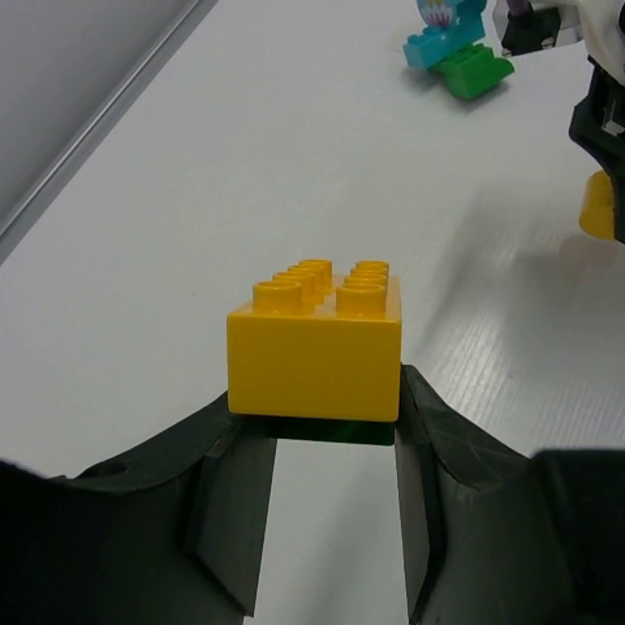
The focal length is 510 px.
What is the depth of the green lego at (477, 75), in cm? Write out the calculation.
Physical size ≈ 4.2 cm
Edges: (460, 50), (488, 92)
Size in pixels = √((488 - 460)² + (92 - 50)²) = 50 px
Depth = focal length · physical size / size in pixels = 510 · 4.2 / 50 = 42.8 cm
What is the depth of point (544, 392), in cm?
34.2
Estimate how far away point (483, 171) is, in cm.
41.3
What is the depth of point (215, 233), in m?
0.427
